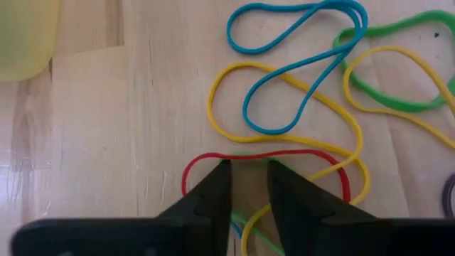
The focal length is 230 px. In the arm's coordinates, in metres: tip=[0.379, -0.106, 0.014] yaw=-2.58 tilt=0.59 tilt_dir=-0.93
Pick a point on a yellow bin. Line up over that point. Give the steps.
Yellow bin: pixel (29, 16)
Spot straight below the gripper: (250, 170)
Offset right in the picture ≈ -0.110 m
Offset up in the picture ≈ 0.075 m
Picture right, in the arm's axes = (cos(yaw), sin(yaw)) = (cos(-2.58), sin(-2.58)) = (-0.846, -0.533)
Picture up, in the arm's axes = (-sin(yaw), cos(yaw)) = (0.533, -0.846)
Move = offset right · picture right + offset up · picture up = -0.110 · (-0.846, -0.533) + 0.075 · (0.533, -0.846) = (0.133, -0.005) m
Target = tip + move = (0.379, -0.106) + (0.133, -0.005) = (0.512, -0.111) m
Length of the move = √(0.133² + (-0.005)²) = 0.133 m
Lined up before the move (within 0.02 m)? 0.133 ≥ 0.02, so no
